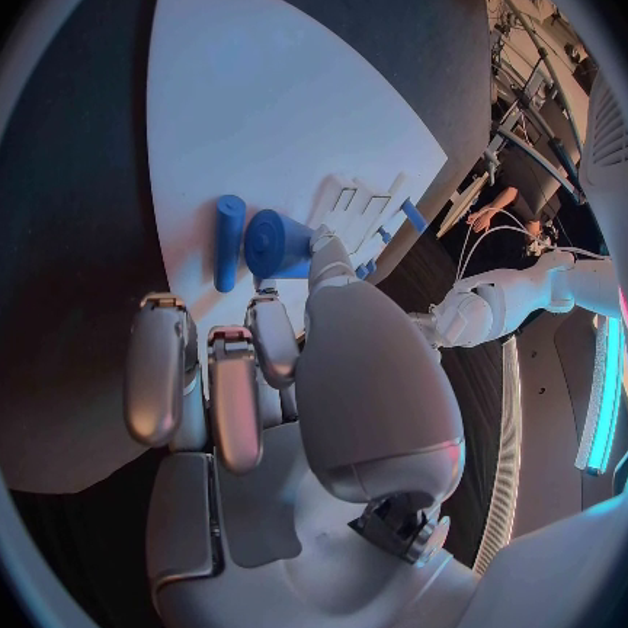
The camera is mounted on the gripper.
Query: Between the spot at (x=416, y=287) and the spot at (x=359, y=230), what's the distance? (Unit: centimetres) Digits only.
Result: 151.6
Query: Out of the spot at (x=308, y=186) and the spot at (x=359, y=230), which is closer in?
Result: spot at (x=308, y=186)
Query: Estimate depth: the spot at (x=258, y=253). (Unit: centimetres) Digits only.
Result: 10.8
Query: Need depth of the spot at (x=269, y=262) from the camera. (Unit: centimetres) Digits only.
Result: 10.6
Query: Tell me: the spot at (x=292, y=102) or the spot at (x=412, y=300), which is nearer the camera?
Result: spot at (x=292, y=102)
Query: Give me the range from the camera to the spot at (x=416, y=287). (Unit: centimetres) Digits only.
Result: 146.9
